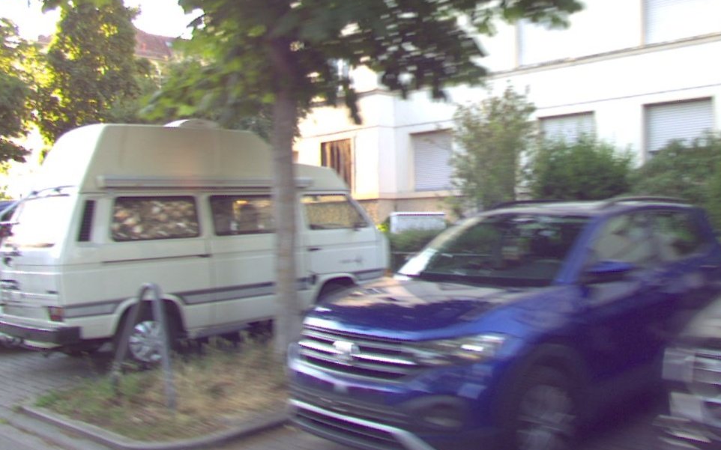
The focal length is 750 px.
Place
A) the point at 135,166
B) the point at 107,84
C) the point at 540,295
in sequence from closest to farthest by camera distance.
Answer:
the point at 540,295 → the point at 135,166 → the point at 107,84

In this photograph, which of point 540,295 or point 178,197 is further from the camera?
point 178,197

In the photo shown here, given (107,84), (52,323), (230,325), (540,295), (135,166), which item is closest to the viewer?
(540,295)

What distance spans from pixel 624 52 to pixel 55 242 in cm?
1373

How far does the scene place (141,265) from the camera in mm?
7536

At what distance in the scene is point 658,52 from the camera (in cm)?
1623

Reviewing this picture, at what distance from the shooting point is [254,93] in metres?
7.63

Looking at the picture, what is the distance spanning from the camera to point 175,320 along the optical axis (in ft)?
26.4

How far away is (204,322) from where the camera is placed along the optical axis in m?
8.02

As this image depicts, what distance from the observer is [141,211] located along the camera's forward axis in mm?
7823

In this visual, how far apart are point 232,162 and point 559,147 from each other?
777 centimetres

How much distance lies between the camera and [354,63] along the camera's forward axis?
23.3 feet

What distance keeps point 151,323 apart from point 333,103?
9.26 feet

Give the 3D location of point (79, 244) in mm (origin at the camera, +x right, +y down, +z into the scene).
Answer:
(-2602, 169, 7199)

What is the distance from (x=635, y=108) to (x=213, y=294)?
12171mm

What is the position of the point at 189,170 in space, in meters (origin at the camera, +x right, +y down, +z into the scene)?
(-1.81, -0.57, 8.15)

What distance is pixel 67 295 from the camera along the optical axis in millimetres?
7081

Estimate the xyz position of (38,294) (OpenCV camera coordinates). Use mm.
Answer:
(-3013, 630, 7325)

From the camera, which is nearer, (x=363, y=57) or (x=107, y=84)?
(x=363, y=57)

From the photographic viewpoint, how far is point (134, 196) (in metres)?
7.65

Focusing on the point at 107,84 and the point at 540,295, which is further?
the point at 107,84

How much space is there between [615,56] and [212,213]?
1209cm

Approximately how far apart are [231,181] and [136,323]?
1.80 meters
